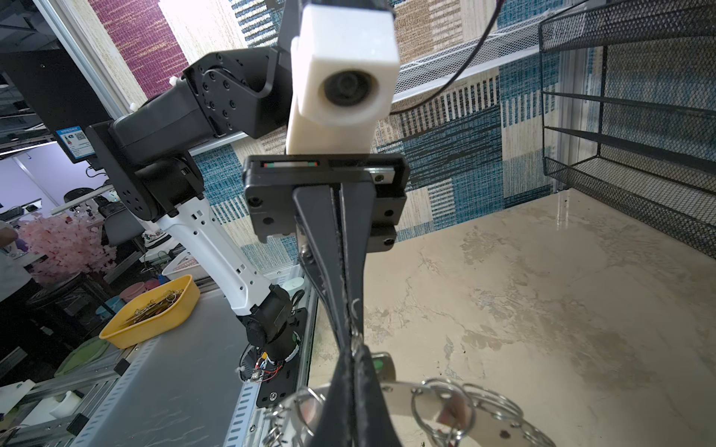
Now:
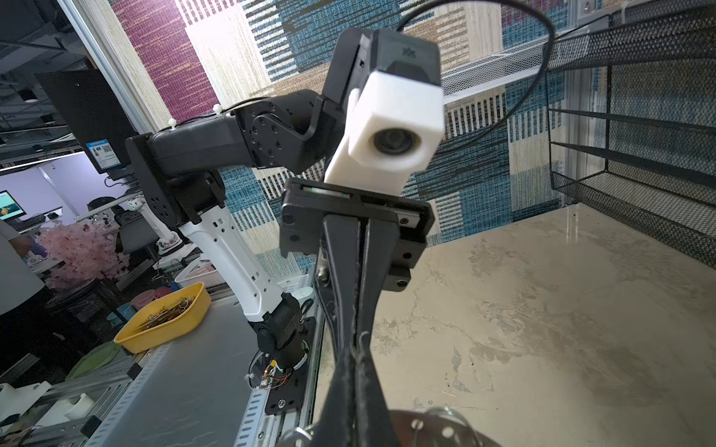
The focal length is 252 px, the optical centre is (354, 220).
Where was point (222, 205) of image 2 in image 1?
[200, 196]
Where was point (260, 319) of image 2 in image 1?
[247, 312]
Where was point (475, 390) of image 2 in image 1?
[467, 378]
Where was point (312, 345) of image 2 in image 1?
[304, 335]
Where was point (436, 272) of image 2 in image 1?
[428, 260]
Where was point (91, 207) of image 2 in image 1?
[67, 199]
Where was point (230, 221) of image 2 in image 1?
[210, 212]
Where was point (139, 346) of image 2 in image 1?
[126, 341]
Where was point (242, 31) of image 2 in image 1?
[221, 6]
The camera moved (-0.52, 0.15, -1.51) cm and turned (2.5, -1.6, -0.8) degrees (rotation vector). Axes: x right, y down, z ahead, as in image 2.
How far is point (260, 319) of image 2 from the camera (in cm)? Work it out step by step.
In image 1: (247, 312)
Lens distortion: small
Corrected for the turn = (247, 312) rotated by (-2.5, 1.6, 0.8) degrees = (252, 322)
Disparity in x = 252 - 260 = -8 px, too small to triangulate
Depth ~ 45.0 cm
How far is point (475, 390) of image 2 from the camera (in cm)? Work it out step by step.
In image 1: (467, 378)
Lens distortion: small, but non-square pixels can throw off triangulation
Depth ~ 37.6 cm
